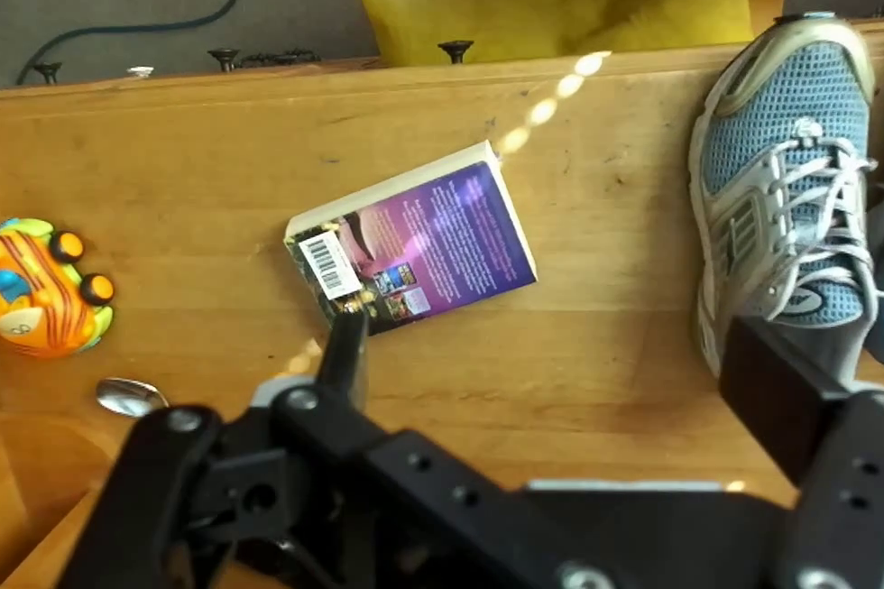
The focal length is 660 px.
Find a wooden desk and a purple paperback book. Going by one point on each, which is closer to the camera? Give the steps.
Wooden desk: pixel (603, 391), depth ≈ 55.0 cm
Purple paperback book: pixel (422, 238), depth ≈ 49.3 cm
Comparison: 49.3 < 55.0
Closer to the camera: purple paperback book
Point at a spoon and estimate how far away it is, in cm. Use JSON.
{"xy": [132, 397], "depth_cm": 60.7}
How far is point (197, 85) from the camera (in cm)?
52.3
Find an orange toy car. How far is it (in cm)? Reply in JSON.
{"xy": [38, 288], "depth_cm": 53.9}
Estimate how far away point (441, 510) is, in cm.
8.2
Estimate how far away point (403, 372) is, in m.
0.573
